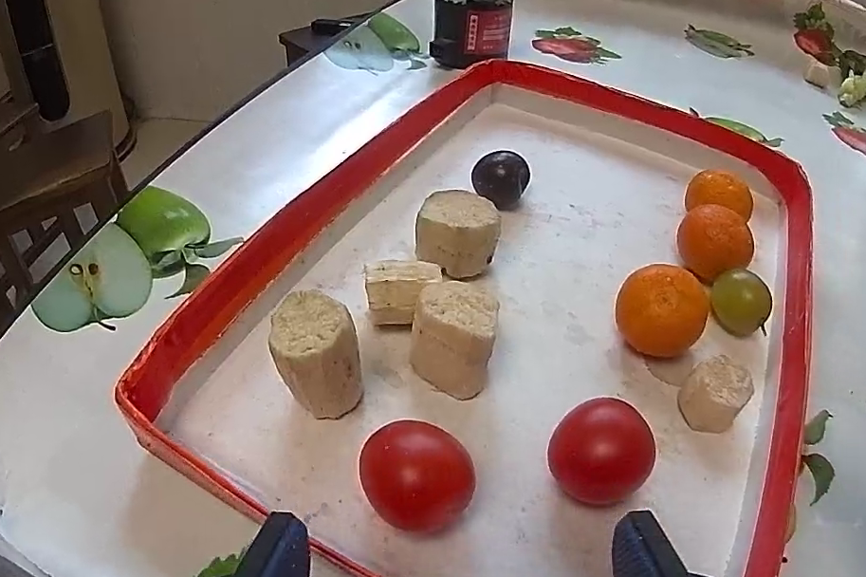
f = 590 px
Does dragging the green grape seen at column 738, row 298 leftward take it away from the middle of the image?
No
If you reflected this image in a mirror held along its side edge, would the reflection show the green grape seen at column 738, row 298 to the right or left of the tomato seen at column 417, row 474?
Left
